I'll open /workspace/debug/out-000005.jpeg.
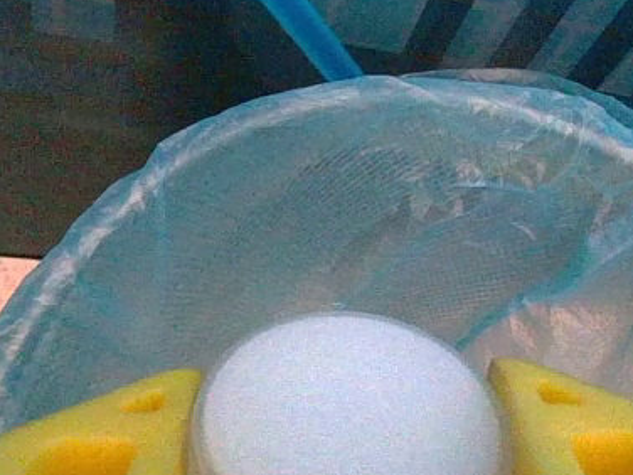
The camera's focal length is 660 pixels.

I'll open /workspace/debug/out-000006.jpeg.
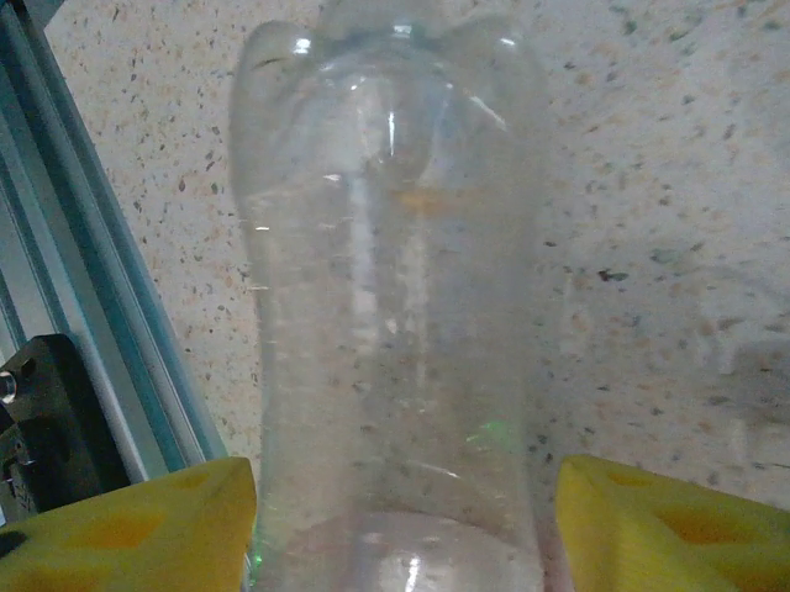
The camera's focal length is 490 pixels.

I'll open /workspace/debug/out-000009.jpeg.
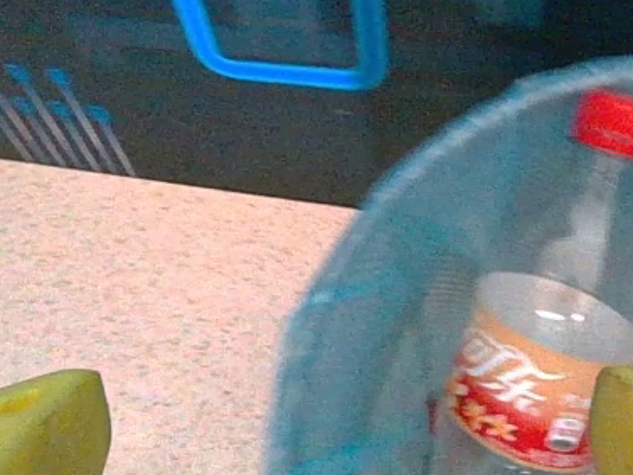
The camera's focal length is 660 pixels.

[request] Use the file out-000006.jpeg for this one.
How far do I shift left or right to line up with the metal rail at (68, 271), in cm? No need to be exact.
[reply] Left: 14 centimetres.
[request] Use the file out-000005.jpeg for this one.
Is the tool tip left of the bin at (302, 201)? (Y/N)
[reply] N.
